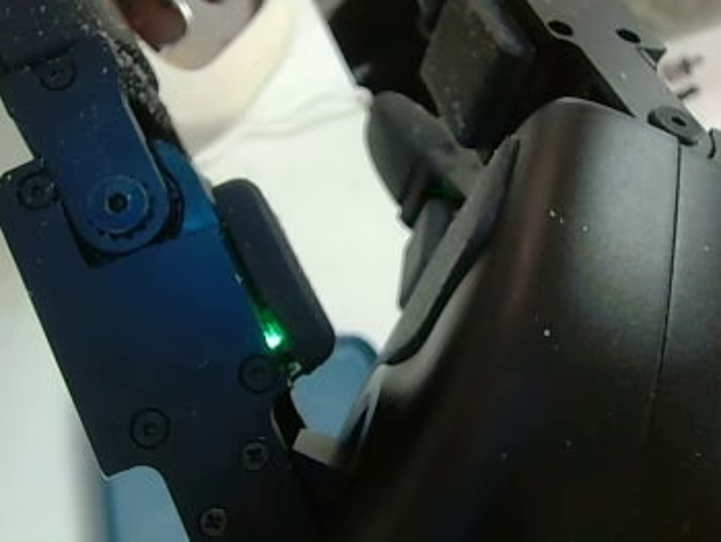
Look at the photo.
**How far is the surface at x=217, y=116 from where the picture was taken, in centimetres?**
Maybe 18.3 cm.

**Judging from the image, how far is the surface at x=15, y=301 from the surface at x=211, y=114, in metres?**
About 0.157 m, straight-line.

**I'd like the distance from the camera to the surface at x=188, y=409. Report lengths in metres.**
I'd estimate 0.069 m.

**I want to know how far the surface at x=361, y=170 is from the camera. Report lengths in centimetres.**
About 61.8 cm from the camera.

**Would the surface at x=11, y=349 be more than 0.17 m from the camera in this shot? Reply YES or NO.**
YES.

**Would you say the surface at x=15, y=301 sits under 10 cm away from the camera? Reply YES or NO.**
NO.

